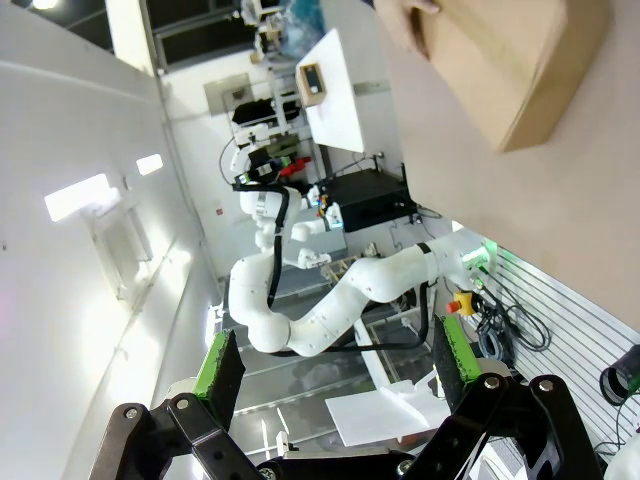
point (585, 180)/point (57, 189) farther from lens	point (57, 189)
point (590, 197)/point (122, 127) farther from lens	point (122, 127)
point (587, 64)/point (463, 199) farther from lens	point (463, 199)
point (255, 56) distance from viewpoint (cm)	579.1
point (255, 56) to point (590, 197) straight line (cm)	650.9
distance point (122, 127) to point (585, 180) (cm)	435.5
